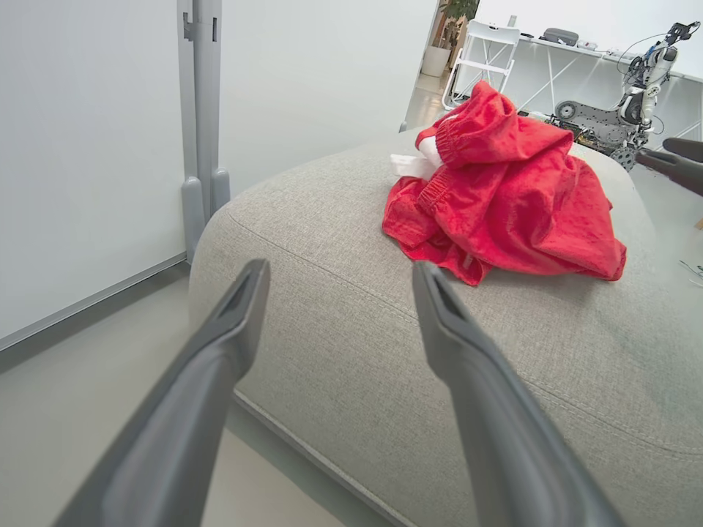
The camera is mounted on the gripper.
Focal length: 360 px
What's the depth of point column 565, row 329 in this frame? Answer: 309 mm
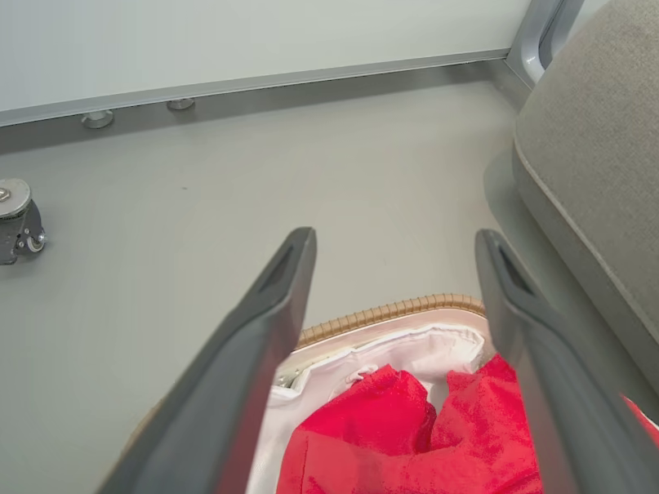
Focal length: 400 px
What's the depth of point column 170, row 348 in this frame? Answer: 431 mm
